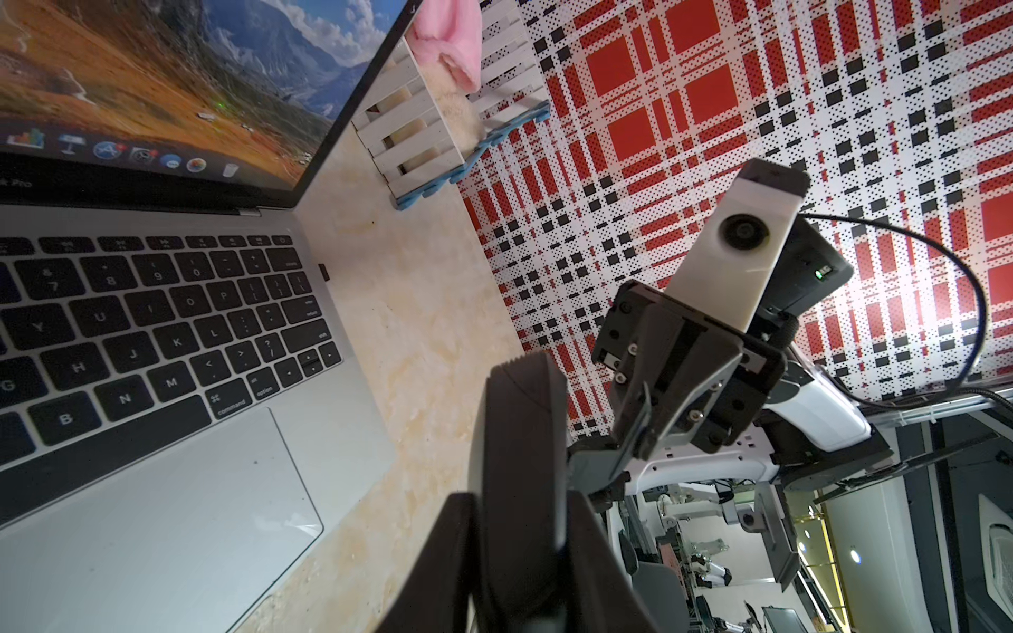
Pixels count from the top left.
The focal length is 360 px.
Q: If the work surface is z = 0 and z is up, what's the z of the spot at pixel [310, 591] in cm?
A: Approx. 0.0 cm
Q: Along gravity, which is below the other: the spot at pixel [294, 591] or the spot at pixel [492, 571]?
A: The spot at pixel [294, 591]
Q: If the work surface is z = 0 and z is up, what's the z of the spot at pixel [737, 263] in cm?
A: Approx. 28.7 cm
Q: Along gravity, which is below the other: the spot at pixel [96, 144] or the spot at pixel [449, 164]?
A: The spot at pixel [96, 144]
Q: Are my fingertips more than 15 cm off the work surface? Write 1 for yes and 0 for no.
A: 1
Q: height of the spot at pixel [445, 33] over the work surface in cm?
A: Approx. 12.4 cm
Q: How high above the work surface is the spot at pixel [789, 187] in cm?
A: Approx. 31.4 cm
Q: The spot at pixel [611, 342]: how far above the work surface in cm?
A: Approx. 20.9 cm
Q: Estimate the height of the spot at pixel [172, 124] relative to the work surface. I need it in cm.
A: Approx. 5.2 cm
